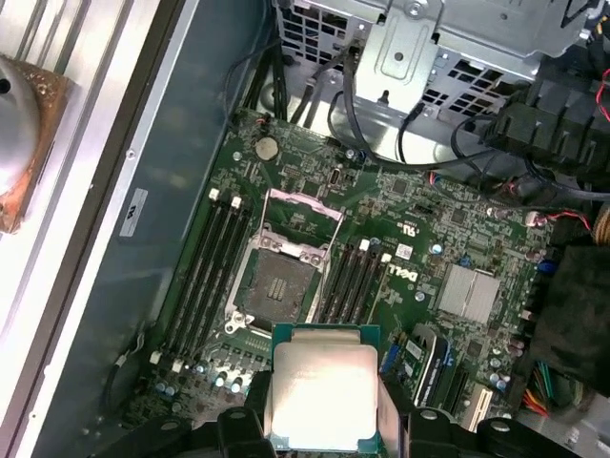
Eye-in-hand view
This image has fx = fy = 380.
The empty socket at pixel (x=278, y=287): how much farther than the cpu at pixel (x=323, y=394)?
The offset in depth of the empty socket at pixel (x=278, y=287) relative to the cpu at pixel (x=323, y=394) is 0.182 metres.
Pixel (x=321, y=295): how much farther than pixel (x=368, y=371)?
The offset in depth of pixel (x=321, y=295) relative to pixel (x=368, y=371) is 0.180 metres.
Pixel (x=28, y=343): how much farther than pixel (x=593, y=186)?
The offset in depth of pixel (x=28, y=343) relative to pixel (x=593, y=186) is 0.053 metres.
Pixel (x=138, y=414): how much farther than pixel (x=371, y=428)?
The offset in depth of pixel (x=138, y=414) relative to pixel (x=371, y=428) is 0.181 metres.
